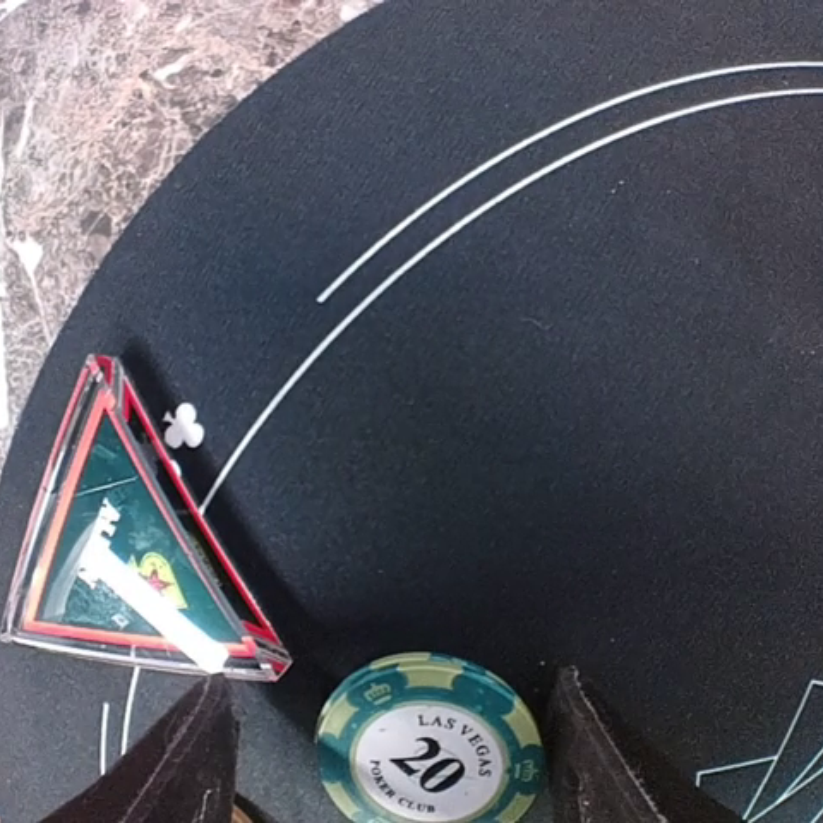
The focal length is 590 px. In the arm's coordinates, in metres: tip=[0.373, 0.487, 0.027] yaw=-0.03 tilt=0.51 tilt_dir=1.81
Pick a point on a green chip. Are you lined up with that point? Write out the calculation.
Green chip: at (427, 738)
Where the gripper would land: (392, 710)
Offset right in the picture ≈ 0.006 m
Offset up in the picture ≈ -0.003 m
Picture right, in the arm's axes = (cos(yaw), sin(yaw)) = (cos(-0.03), sin(-0.03)) = (1.000, -0.030)
Picture up, in the arm's axes = (-sin(yaw), cos(yaw)) = (0.030, 1.000)
Move = offset right * picture right + offset up * picture up = 0.006 * (1.000, -0.030) + (-0.003) * (0.030, 1.000) = (0.006, -0.003) m
Target = tip + move = (0.373, 0.487) + (0.006, -0.003) = (0.379, 0.484) m
Distance to move = sqrt(0.006^2 + (-0.003)^2) = 0.007 m
Lined up (within 0.02 m)? 0.007 < 0.02, so yes
